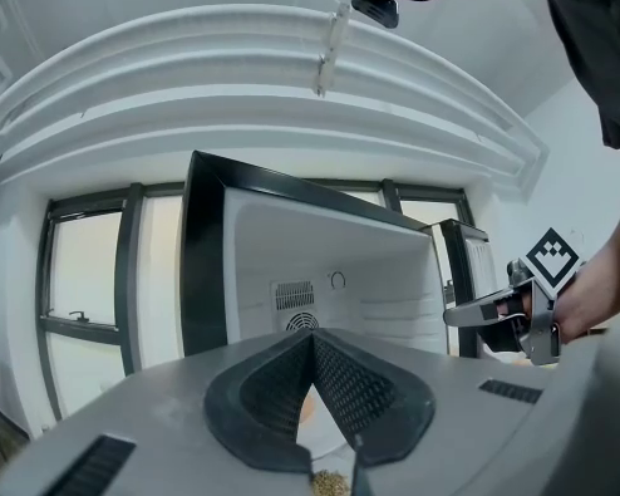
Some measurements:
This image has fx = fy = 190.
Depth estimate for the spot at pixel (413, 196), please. Roughly 128.4 cm.
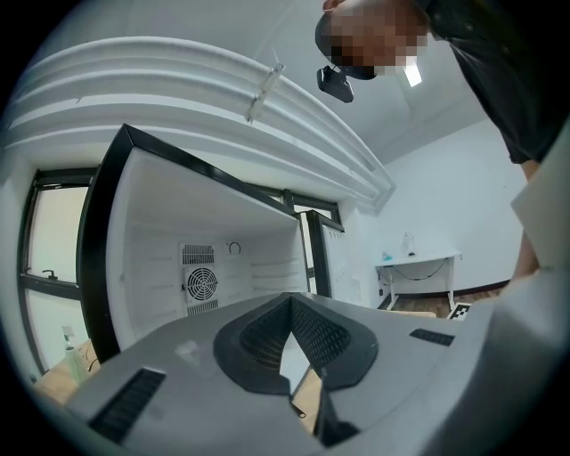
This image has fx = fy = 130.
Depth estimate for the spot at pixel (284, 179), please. Roughly 119.6 cm.
